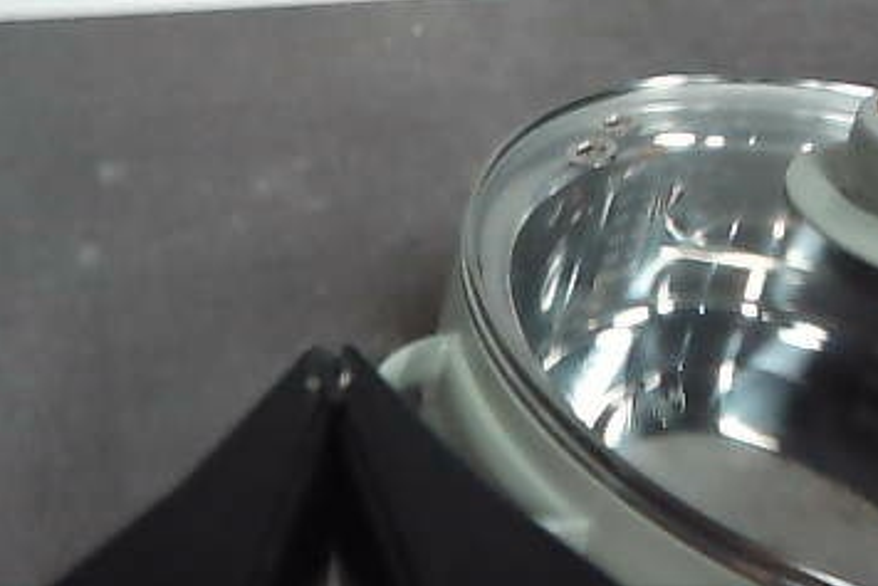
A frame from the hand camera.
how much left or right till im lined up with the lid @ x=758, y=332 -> 15.7 cm right
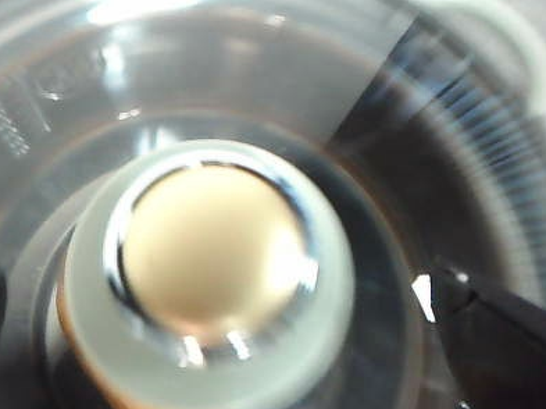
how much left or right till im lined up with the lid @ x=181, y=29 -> 1.4 cm left
